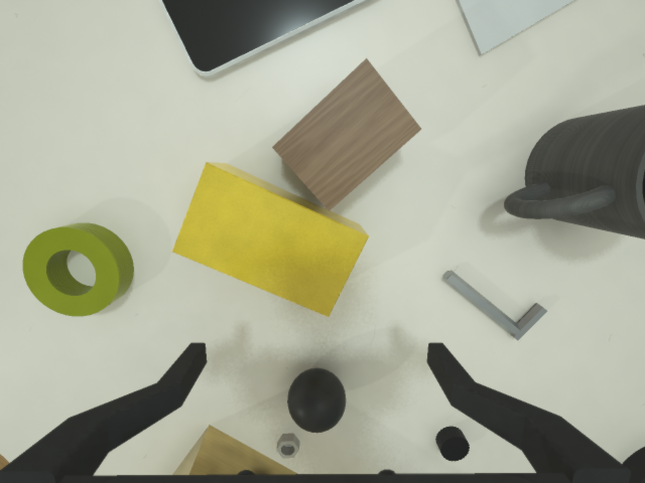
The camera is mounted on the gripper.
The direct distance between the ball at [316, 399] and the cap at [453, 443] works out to 12.9 cm.
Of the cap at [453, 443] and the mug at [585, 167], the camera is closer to the mug.
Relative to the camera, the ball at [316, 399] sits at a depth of 22.4 cm.
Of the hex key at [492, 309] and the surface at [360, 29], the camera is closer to the surface at [360, 29].
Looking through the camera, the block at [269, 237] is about 19.3 cm away.
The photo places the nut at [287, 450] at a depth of 27.4 cm.
